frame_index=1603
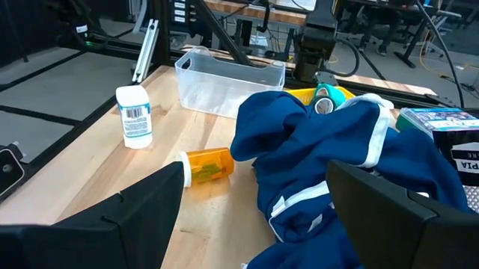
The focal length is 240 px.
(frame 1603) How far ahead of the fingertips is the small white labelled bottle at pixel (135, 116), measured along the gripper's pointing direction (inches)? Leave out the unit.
8.4
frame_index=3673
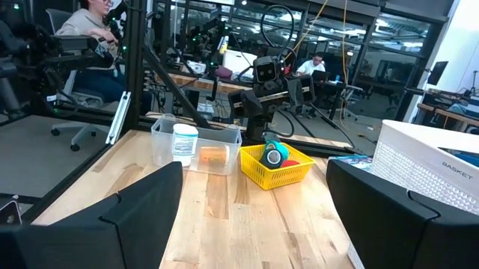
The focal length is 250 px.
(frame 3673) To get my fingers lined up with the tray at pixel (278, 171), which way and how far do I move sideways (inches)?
right: 2.8
